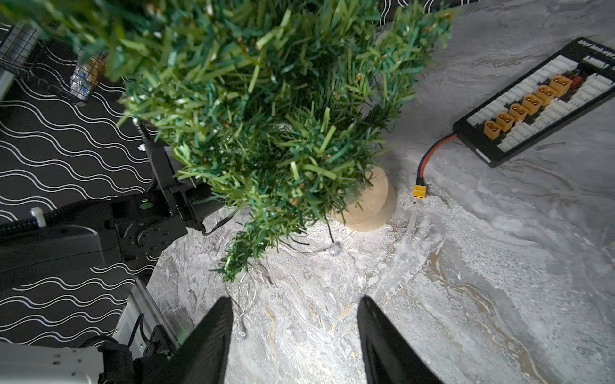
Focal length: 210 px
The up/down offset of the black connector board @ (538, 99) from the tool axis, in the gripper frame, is 2.5 inches up.
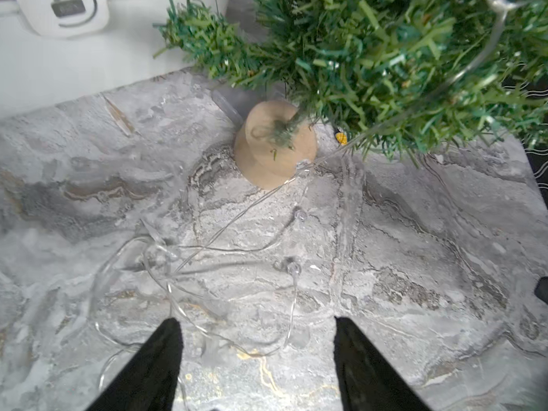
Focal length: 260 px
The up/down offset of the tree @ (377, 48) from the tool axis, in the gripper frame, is 3.4 inches up.
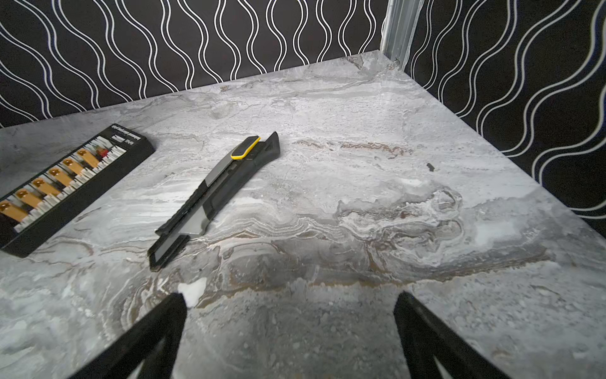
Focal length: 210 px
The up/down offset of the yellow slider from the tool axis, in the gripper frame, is 1.0 inches up.
